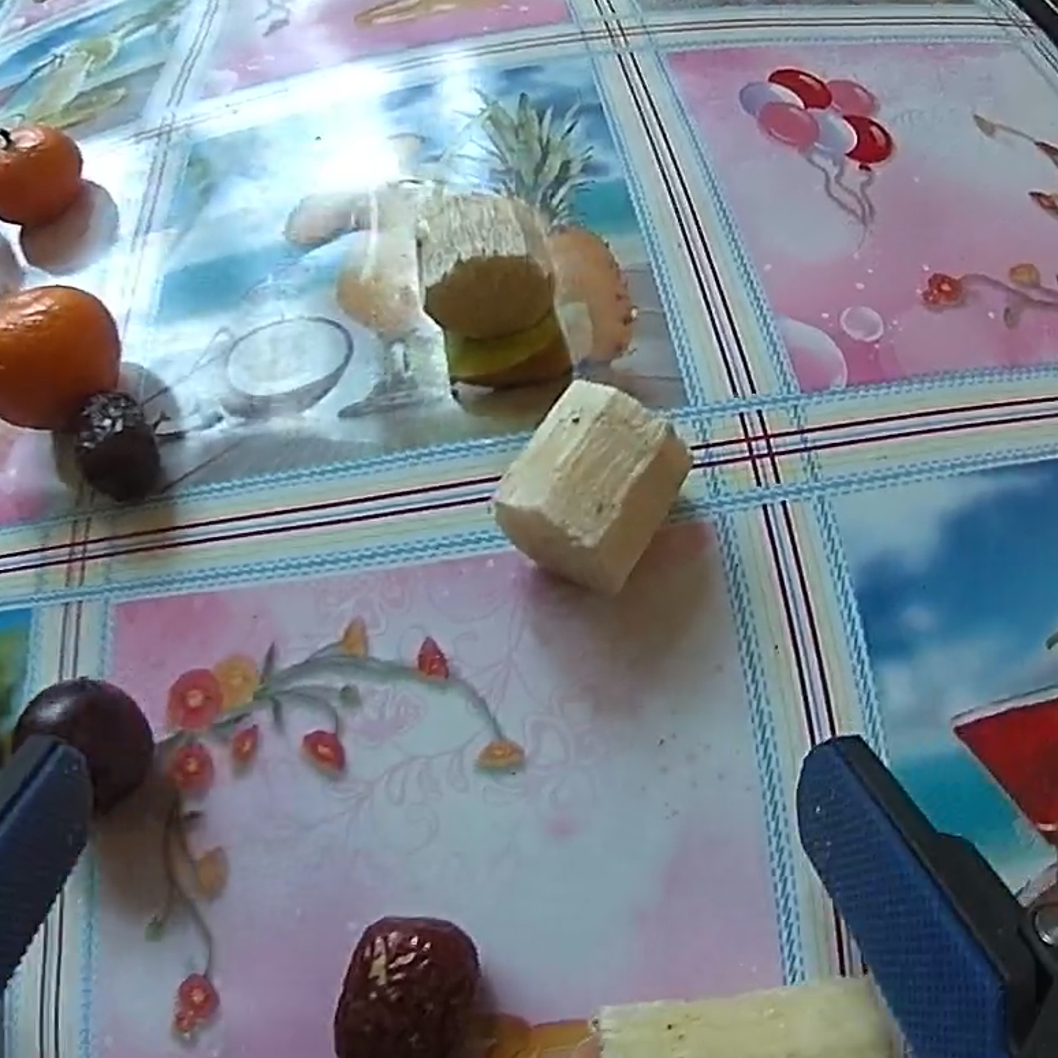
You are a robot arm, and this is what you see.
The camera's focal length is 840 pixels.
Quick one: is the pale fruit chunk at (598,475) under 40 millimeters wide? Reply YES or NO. YES
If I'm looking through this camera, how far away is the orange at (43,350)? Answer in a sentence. The camera sees the orange at (43,350) at a depth of 166 millimeters.
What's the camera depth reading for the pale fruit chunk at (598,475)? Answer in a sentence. The pale fruit chunk at (598,475) has a depth from the camera of 127 millimeters.
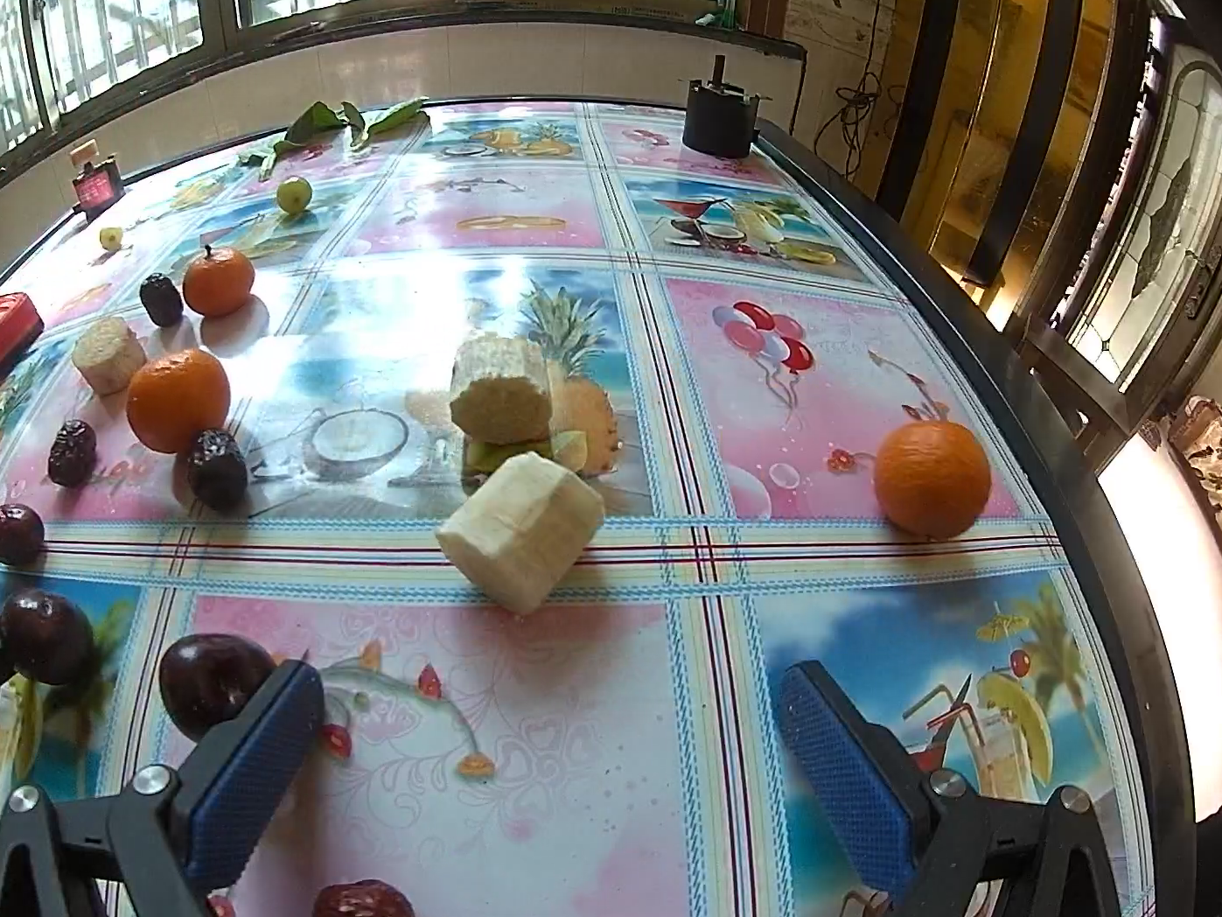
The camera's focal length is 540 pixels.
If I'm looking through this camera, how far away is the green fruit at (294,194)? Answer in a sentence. The camera sees the green fruit at (294,194) at a depth of 250 millimeters.
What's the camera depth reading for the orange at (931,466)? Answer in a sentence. The orange at (931,466) has a depth from the camera of 114 millimeters.
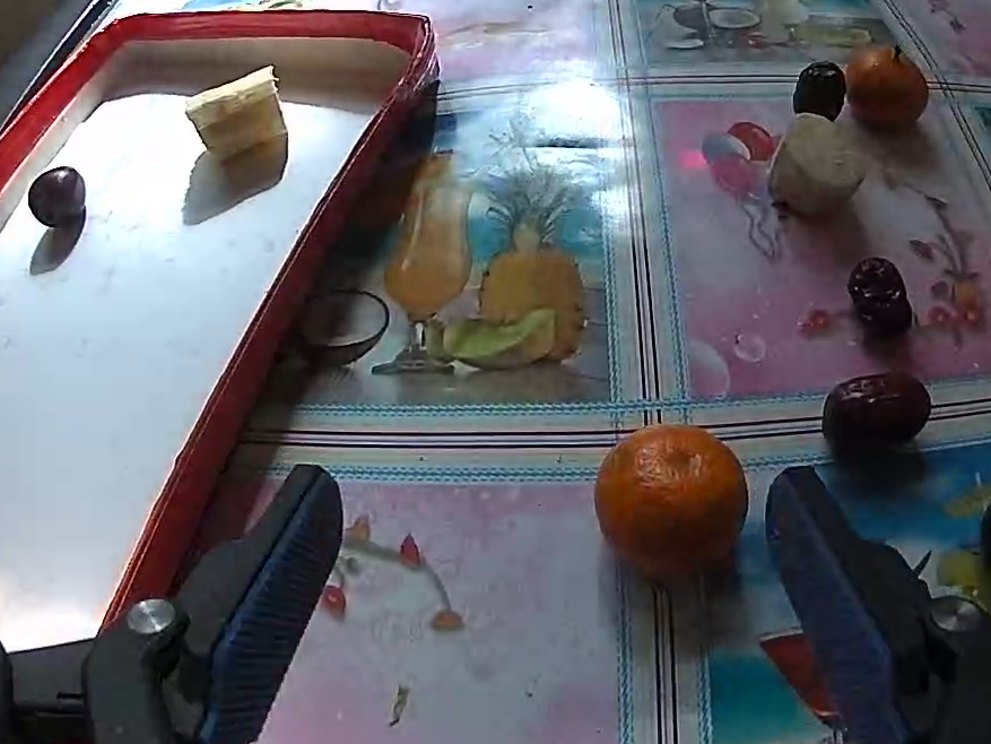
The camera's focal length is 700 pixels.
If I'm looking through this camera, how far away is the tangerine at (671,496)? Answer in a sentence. The camera sees the tangerine at (671,496) at a depth of 145 millimeters.
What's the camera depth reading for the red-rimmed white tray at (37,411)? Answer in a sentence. The red-rimmed white tray at (37,411) has a depth from the camera of 194 millimeters.
